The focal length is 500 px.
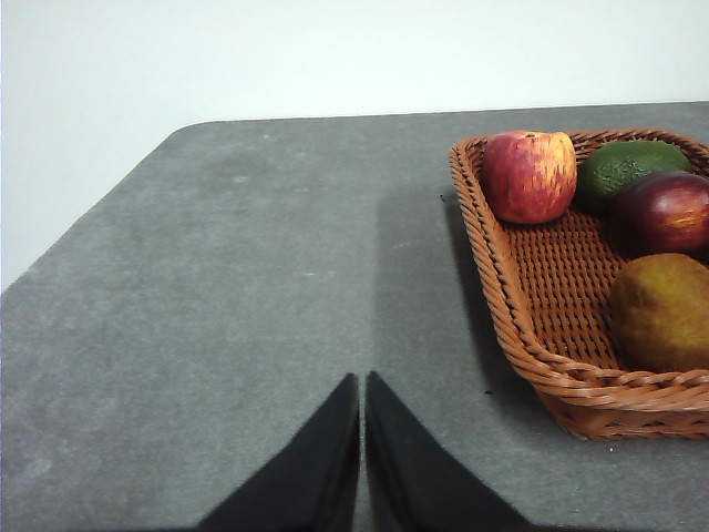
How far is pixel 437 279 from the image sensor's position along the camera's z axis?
35.9 centimetres

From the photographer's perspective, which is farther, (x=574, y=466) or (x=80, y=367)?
(x=80, y=367)

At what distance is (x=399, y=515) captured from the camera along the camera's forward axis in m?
0.08

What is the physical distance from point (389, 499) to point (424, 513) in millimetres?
19

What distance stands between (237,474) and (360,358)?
9.3cm

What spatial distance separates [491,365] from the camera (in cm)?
28.5

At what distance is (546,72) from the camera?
2.227 ft

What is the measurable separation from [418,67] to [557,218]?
1.194ft

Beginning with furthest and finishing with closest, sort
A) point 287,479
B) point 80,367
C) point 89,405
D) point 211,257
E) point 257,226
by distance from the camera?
1. point 257,226
2. point 211,257
3. point 80,367
4. point 89,405
5. point 287,479

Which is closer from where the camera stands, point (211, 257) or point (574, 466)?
point (574, 466)

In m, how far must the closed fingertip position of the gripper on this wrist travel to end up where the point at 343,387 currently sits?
0.01

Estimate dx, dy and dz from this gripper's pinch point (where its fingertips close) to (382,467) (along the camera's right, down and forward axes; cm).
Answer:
(0.3, 0.6, -3.2)

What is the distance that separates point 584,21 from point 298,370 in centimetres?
60.5

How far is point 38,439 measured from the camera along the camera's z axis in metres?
0.26

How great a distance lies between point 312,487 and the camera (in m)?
0.07

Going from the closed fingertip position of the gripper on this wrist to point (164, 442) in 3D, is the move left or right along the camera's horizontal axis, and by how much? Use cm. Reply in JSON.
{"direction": "left", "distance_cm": 10.0}

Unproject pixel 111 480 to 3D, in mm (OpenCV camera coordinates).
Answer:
(-116, 99, 234)

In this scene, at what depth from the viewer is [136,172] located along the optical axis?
56.3 cm

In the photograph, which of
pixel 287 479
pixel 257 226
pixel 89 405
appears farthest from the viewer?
pixel 257 226

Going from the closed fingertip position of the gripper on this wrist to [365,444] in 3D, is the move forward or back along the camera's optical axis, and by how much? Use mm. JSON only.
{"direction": "forward", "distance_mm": 122}

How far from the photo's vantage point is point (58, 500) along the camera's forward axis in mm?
226

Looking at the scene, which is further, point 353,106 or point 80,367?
point 353,106

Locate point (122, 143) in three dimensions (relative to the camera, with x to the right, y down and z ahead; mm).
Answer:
(-349, -179, 733)

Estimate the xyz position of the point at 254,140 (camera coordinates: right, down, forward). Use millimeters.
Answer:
(-139, -162, 645)

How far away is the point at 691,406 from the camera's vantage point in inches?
7.32

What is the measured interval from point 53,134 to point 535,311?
2.377 feet

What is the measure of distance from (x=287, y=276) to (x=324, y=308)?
5.0cm
